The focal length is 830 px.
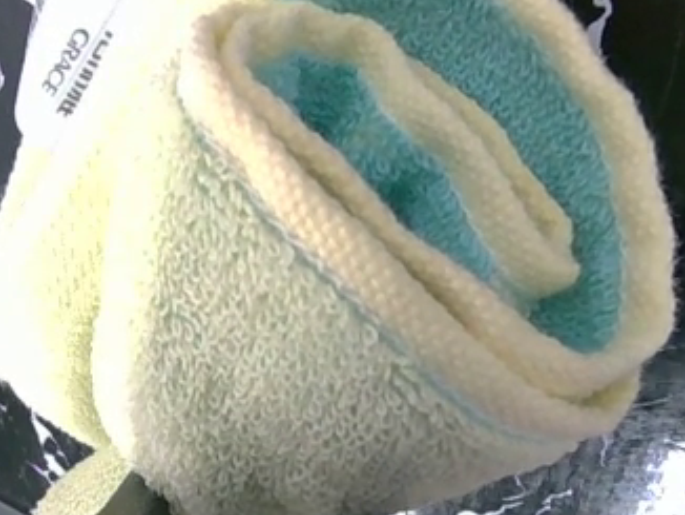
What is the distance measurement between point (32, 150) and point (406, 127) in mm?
61

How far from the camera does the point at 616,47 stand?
0.365 ft

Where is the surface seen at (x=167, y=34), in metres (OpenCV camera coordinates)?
(-0.024, -0.030, 0.113)

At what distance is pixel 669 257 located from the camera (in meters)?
0.107

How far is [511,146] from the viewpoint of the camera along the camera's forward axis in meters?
0.108

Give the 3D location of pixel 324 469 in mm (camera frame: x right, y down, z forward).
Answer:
(-2, 27, 102)

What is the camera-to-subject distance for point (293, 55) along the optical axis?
0.342 ft

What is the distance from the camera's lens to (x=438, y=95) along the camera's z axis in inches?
4.21

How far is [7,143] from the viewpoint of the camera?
17.4 centimetres

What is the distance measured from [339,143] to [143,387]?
0.041 metres

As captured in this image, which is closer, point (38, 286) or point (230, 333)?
point (230, 333)

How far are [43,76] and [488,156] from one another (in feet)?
0.220

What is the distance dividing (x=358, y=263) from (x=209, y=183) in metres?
0.020

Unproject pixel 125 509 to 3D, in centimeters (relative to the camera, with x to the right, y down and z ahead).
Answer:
(-2.9, 3.3, 10.4)

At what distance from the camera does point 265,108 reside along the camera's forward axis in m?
0.094

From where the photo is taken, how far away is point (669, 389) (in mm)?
130

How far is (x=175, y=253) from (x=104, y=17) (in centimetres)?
4.0

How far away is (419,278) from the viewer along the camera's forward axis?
96 mm

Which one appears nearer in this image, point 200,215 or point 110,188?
point 200,215

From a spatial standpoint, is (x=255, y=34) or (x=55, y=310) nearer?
(x=255, y=34)

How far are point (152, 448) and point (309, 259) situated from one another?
0.129ft
